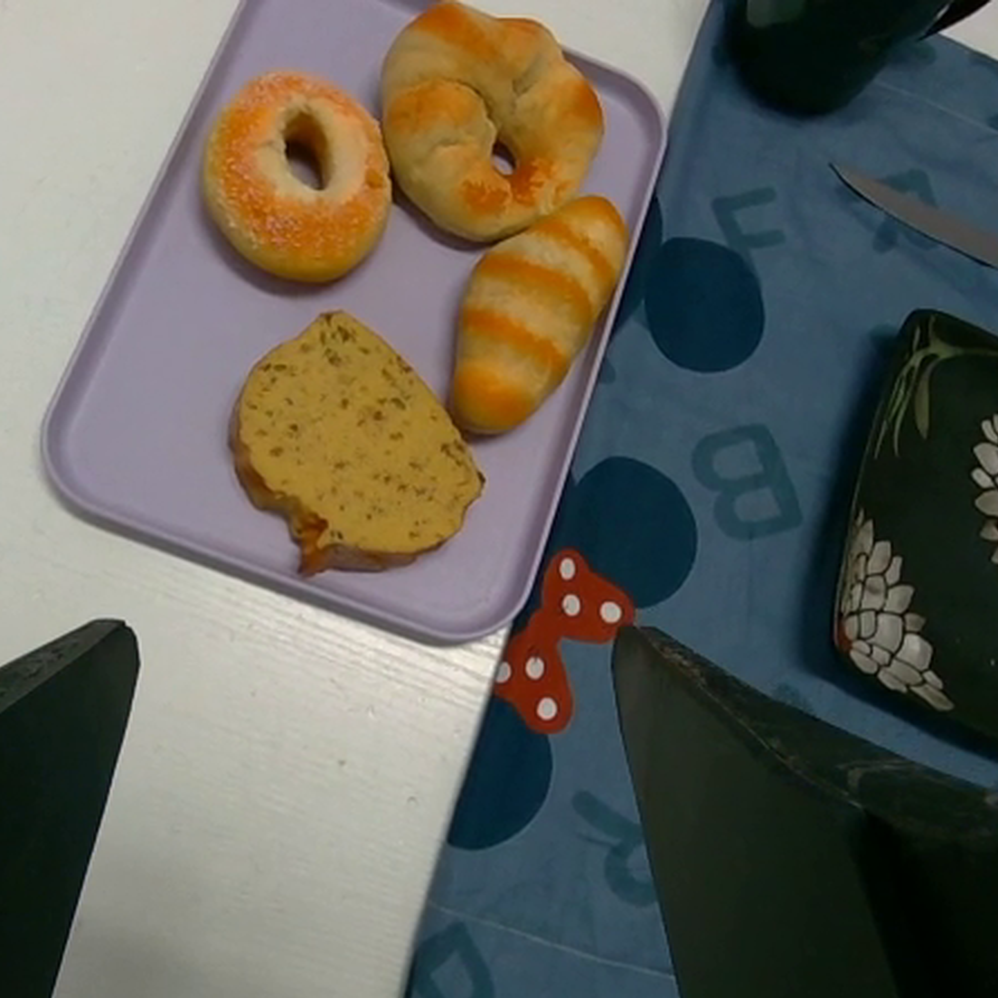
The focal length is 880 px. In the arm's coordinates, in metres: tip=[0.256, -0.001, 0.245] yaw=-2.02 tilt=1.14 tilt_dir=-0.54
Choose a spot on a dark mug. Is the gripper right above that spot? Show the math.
Dark mug: pixel (808, 54)
Going straight down, the gripper lands at: (283, 715)
Gap right in the image ≈ 0.247 m
Gap up in the image ≈ 0.329 m
Image right, in the arm's axes = (cos(yaw), sin(yaw)) = (cos(-2.02), sin(-2.02)) = (-0.434, -0.901)
Image up, in the arm's axes = (-sin(yaw), cos(yaw)) = (0.901, -0.434)
Move = gap right * image right + gap up * image up = 0.247 * (-0.434, -0.901) + 0.329 * (0.901, -0.434) = (0.189, -0.365) m
Goal = tip + move = (0.256, -0.001) + (0.189, -0.365) = (0.445, -0.366) m
Distance to move = sqrt(0.189^2 + (-0.365)^2) = 0.411 m
Lined up (within 0.02 m)? 0.411 >= 0.02, so no
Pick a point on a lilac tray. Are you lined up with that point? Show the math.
Lilac tray: pixel (137, 457)
Going straight down, the gripper lands at: (283, 715)
Gap right in the image ≈ -0.068 m
Gap up in the image ≈ 0.108 m
Image right, in the arm's axes = (cos(yaw), sin(yaw)) = (cos(-2.02), sin(-2.02)) = (-0.434, -0.901)
Image up, in the arm's axes = (-sin(yaw), cos(yaw)) = (0.901, -0.434)
Move = gap right * image right + gap up * image up = -0.068 * (-0.434, -0.901) + 0.108 * (0.901, -0.434) = (0.127, 0.014) m
Goal = tip + move = (0.256, -0.001) + (0.127, 0.014) = (0.383, 0.013) m
Distance to move = sqrt(0.127^2 + 0.014^2) = 0.128 m
Lined up (within 0.02 m)? 0.128 >= 0.02, so no
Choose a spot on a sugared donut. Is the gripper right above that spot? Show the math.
Sugared donut: pixel (300, 233)
Going straight down, the gripper lands at: (283, 715)
Gap right in the image ≈ -0.003 m
Gap up in the image ≈ 0.203 m
Image right, in the arm's axes = (cos(yaw), sin(yaw)) = (cos(-2.02), sin(-2.02)) = (-0.434, -0.901)
Image up, in the arm's axes = (-sin(yaw), cos(yaw)) = (0.901, -0.434)
Move = gap right * image right + gap up * image up = -0.003 * (-0.434, -0.901) + 0.203 * (0.901, -0.434) = (0.184, -0.085) m
Goal = tip + move = (0.256, -0.001) + (0.184, -0.085) = (0.440, -0.086) m
Distance to move = sqrt(0.184^2 + (-0.085)^2) = 0.203 m
Lined up (within 0.02 m)? 0.203 >= 0.02, so no
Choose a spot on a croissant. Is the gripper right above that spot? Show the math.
Croissant: pixel (540, 289)
Going straight down, the gripper lands at: (283, 715)
Gap right in the image ≈ 0.102 m
Gap up in the image ≈ 0.184 m
Image right, in the arm's axes = (cos(yaw), sin(yaw)) = (cos(-2.02), sin(-2.02)) = (-0.434, -0.901)
Image up, in the arm's axes = (-sin(yaw), cos(yaw)) = (0.901, -0.434)
Move = gap right * image right + gap up * image up = 0.102 * (-0.434, -0.901) + 0.184 * (0.901, -0.434) = (0.122, -0.172) m
Goal = tip + move = (0.256, -0.001) + (0.122, -0.172) = (0.378, -0.173) m
Distance to move = sqrt(0.122^2 + (-0.172)^2) = 0.211 m
Lined up (within 0.02 m)? 0.211 >= 0.02, so no
